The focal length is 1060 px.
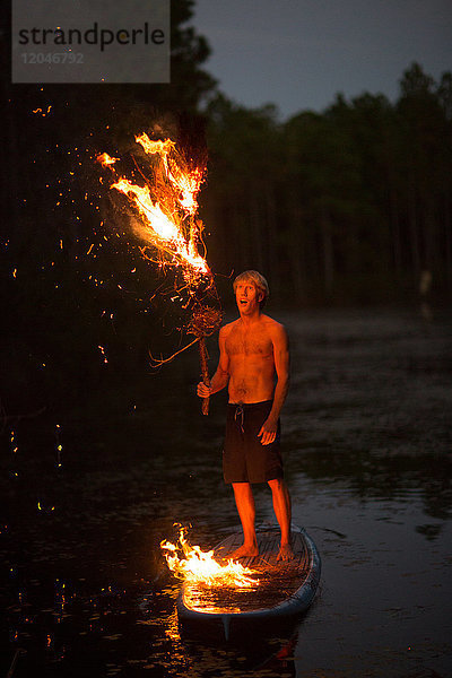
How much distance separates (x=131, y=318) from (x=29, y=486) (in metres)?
4.23

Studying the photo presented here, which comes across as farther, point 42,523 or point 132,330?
point 132,330

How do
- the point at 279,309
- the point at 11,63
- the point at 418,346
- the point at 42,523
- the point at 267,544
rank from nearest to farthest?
the point at 267,544 < the point at 42,523 < the point at 11,63 < the point at 418,346 < the point at 279,309

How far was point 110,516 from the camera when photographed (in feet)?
33.9

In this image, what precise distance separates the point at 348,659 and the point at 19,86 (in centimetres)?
1372

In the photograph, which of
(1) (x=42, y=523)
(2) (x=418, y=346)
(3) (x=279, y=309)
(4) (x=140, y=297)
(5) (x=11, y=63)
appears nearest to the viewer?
(1) (x=42, y=523)

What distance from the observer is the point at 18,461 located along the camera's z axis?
14.0 metres

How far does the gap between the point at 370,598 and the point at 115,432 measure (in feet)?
31.5

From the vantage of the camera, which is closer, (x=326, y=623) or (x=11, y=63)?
(x=326, y=623)

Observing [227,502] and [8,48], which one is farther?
[8,48]

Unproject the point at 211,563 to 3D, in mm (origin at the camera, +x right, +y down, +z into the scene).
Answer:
(-99, 1570, 7422)

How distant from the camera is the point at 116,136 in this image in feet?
50.0

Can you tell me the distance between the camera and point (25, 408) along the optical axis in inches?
722

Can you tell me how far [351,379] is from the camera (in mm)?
22984

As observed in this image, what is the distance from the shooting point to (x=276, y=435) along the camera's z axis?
764 centimetres

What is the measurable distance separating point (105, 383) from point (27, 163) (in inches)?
347

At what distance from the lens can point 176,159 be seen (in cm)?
791

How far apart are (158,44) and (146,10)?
30.9ft

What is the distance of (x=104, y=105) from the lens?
1529cm

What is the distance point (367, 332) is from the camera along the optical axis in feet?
131

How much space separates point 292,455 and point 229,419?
5912 mm

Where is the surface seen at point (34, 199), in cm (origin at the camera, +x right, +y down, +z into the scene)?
(-282, -205, 1559)

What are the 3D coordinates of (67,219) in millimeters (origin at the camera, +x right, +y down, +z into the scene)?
(-2293, -1722, 15312)
